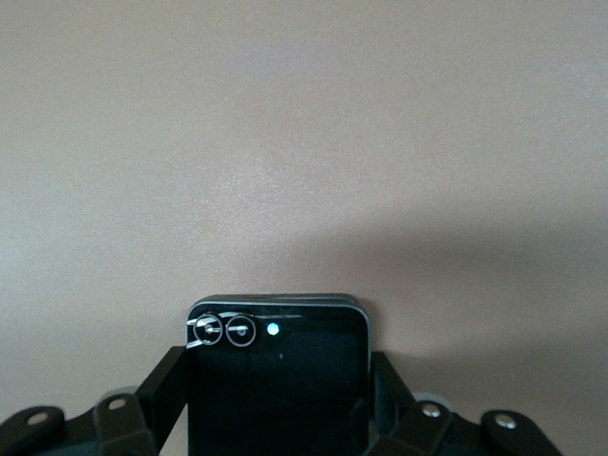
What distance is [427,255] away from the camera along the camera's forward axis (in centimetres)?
14.6

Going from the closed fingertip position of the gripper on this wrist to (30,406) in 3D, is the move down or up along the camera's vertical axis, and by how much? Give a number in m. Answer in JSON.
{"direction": "down", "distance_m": 0.026}

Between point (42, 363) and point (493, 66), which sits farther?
point (42, 363)

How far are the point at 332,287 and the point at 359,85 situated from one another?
83 mm

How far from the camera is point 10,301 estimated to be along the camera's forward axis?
0.582 feet

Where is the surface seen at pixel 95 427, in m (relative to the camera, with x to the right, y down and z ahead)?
(-0.059, 0.055, 0.102)

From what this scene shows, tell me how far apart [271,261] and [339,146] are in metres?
0.056

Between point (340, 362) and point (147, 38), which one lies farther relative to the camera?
point (147, 38)

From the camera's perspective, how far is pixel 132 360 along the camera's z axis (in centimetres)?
16.7

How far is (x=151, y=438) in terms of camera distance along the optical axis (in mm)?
90

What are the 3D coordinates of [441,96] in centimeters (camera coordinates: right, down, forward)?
(5.3, -5.3, 14.4)

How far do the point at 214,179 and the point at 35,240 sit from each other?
95 mm

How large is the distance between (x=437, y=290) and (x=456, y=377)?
35mm

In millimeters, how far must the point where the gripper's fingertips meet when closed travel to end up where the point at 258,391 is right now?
24

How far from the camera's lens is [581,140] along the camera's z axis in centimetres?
13.6

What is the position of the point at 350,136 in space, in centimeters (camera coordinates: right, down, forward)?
(1.8, -3.8, 15.0)

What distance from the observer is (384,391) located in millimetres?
121

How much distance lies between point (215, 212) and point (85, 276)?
0.071 m

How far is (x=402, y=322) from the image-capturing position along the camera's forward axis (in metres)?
0.147

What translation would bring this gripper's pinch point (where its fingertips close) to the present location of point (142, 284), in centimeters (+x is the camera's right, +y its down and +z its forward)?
(-6.4, -3.5, 0.2)

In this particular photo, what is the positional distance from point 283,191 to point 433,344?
8.7cm

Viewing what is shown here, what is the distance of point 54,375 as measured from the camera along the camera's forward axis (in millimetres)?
174

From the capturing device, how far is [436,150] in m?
0.145

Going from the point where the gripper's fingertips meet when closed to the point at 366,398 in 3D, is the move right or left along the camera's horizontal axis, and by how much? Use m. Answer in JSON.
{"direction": "right", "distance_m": 0.033}
